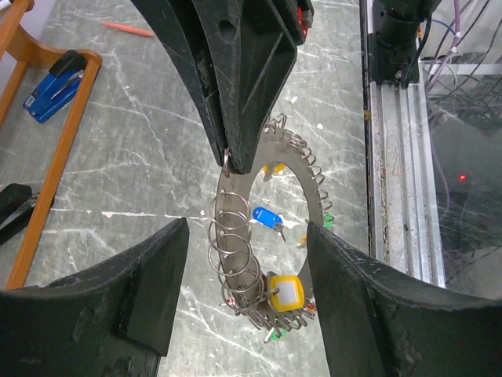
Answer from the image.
If the camera were focused on the yellow tag seen at 290,298, would switching to the silver key seen at 278,227 mean focusing farther away?
yes

Considering only the blue tag seen at 262,215 and the yellow tag seen at 290,298, is the yellow tag seen at 290,298 in the foreground or the background?
the foreground

